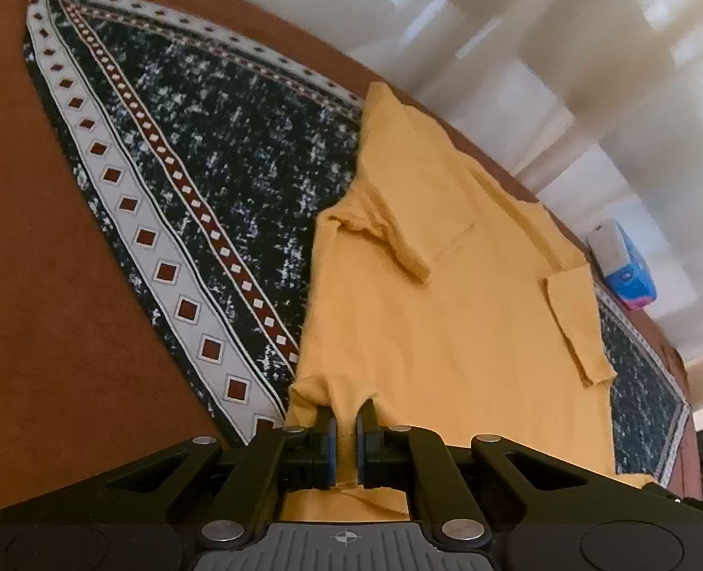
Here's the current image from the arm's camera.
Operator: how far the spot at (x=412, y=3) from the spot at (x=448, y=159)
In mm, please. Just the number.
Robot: 177
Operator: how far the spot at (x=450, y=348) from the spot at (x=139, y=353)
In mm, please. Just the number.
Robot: 186
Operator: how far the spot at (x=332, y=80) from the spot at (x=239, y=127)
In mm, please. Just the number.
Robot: 139
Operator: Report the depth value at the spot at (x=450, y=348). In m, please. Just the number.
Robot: 0.257
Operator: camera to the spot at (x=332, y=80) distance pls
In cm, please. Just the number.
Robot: 33.8
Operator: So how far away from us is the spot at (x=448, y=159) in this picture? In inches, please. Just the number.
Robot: 14.4
